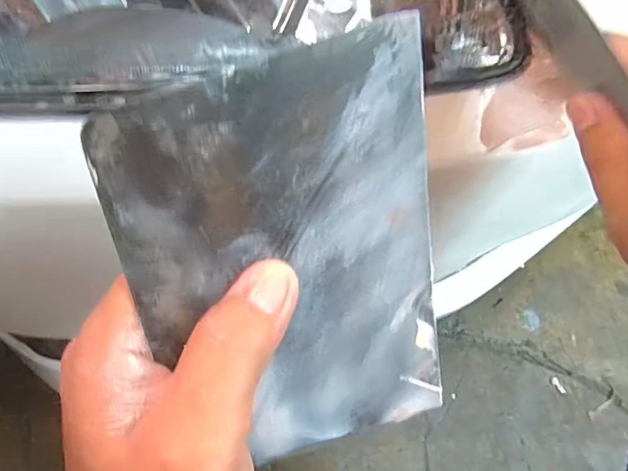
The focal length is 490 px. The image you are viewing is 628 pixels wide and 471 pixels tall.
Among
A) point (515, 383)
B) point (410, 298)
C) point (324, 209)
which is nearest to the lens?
point (324, 209)

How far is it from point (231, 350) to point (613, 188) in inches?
7.14

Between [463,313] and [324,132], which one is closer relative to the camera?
[324,132]

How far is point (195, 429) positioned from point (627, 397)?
98.6cm

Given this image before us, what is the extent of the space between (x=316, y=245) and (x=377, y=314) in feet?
0.120

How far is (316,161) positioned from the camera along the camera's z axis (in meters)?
0.146

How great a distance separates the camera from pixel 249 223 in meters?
0.144

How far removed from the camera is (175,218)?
136 millimetres

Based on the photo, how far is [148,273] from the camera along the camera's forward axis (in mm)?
138

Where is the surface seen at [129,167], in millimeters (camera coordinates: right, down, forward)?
(-49, -18, 128)

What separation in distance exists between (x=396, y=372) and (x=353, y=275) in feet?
0.150

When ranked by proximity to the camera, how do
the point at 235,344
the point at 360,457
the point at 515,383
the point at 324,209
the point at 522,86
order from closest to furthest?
the point at 235,344 → the point at 324,209 → the point at 522,86 → the point at 360,457 → the point at 515,383

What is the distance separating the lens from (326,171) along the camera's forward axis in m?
0.148

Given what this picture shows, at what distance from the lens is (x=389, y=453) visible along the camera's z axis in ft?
2.568

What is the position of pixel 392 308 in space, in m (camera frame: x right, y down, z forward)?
(0.027, 0.026, 0.173)

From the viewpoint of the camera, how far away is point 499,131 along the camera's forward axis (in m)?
0.296

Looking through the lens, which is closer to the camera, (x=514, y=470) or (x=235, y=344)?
(x=235, y=344)

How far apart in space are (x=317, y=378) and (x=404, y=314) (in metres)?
0.038

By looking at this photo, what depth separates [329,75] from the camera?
0.139 metres

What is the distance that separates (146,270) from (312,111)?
0.066m

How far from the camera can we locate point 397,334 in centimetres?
17.7

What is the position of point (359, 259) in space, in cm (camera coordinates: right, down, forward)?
(1.4, 0.8, 16.2)

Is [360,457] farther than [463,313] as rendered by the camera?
No
